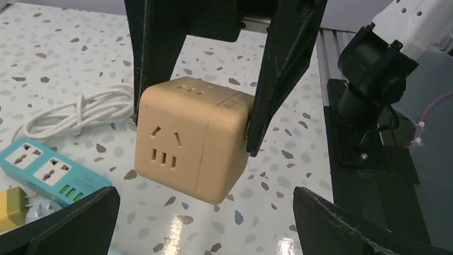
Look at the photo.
Input: If a divider were set up midway between the tan-orange cube socket and the plug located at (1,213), which compartment would the plug end up in, from the camera's view: right or left?
(A) right
(B) left
Output: B
Input: If a robot cleared objects in order of distance from the camera, farthest first, would the teal power strip be cleared before the tan-orange cube socket?
(A) yes
(B) no
Output: A
Input: If the plug were nudged slightly to the left from the camera's view, would the plug and the tan-orange cube socket end up further apart or closer together?
(A) closer together
(B) further apart
Output: B
Input: After a vertical cut through the gripper's center, which piece, right or left, should I keep to hold on to the teal power strip?
(A) left
(B) right
Output: A
Input: Taking image rows numbered from the top, is the row of the plug minus the row of the teal power strip positive or negative?
(A) positive
(B) negative
Output: A
Input: If the robot shifts sideways to the camera's right, does it go toward or away from the teal power strip?
(A) away from
(B) toward
Output: A
